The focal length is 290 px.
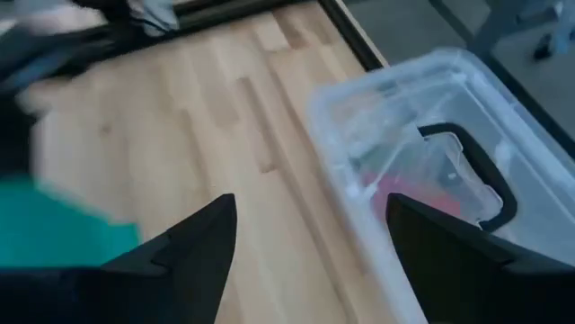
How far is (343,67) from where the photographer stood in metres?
0.500

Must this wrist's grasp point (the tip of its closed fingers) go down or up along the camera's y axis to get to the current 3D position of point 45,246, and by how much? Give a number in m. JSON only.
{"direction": "down", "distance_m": 0.042}

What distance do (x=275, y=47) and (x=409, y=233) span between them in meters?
0.498

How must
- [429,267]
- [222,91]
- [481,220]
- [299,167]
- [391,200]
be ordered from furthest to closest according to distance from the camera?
[222,91] > [299,167] > [481,220] > [391,200] > [429,267]

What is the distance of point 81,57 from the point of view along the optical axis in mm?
514

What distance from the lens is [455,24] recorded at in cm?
167.4

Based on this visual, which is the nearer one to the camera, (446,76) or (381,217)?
(381,217)

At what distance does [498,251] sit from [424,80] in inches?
10.85

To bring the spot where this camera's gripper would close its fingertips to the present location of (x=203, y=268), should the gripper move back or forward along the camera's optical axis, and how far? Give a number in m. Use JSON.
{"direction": "back", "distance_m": 0.038}

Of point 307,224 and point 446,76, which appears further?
point 307,224

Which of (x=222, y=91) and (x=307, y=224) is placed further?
(x=222, y=91)

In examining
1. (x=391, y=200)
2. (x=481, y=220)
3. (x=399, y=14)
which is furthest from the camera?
(x=399, y=14)

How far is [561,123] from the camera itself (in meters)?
1.323

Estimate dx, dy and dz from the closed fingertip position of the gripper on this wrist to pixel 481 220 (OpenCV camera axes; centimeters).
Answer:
(14.7, 2.9, 12.1)

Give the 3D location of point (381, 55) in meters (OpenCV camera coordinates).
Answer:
(0.166, -0.180, 0.495)

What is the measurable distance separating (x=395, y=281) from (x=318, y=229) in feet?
0.557

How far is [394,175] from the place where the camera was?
26.3 cm

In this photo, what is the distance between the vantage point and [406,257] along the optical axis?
92mm

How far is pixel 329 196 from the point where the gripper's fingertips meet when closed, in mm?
296

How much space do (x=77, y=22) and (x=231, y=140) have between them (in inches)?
17.08

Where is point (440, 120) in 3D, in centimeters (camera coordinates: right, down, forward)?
(15.5, -4.0, 28.7)

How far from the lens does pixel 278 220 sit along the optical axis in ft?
1.274

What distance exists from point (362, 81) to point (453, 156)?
11.0cm

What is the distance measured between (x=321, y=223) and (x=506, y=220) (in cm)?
20.5

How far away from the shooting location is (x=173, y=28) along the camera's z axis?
538mm

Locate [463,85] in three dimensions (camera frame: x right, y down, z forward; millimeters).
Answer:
(182, -77, 293)

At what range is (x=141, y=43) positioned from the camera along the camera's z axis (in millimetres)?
535
